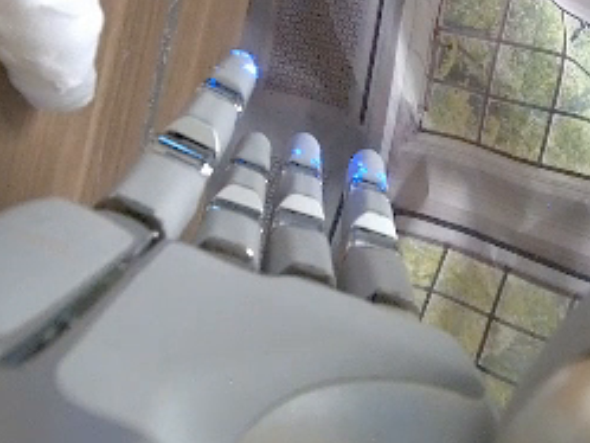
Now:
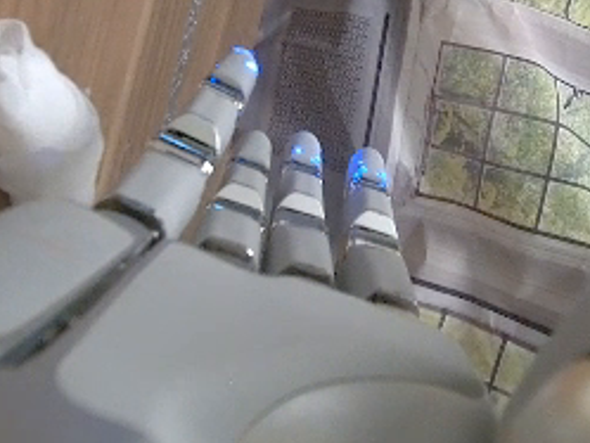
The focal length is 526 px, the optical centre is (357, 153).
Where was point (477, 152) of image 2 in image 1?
[481, 86]
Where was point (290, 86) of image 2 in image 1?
[290, 19]
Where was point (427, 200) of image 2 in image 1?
[430, 136]
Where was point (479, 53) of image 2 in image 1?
out of view
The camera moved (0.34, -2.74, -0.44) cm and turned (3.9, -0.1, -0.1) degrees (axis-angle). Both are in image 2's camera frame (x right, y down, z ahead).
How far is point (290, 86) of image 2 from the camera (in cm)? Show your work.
Match in image 1: (290, 19)
Lens distortion: small, but non-square pixels can throw off triangulation
Estimated depth ≈ 61.2 cm
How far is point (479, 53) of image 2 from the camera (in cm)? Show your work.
Match in image 1: out of view, so can't triangulate
Estimated depth ≈ 57.3 cm
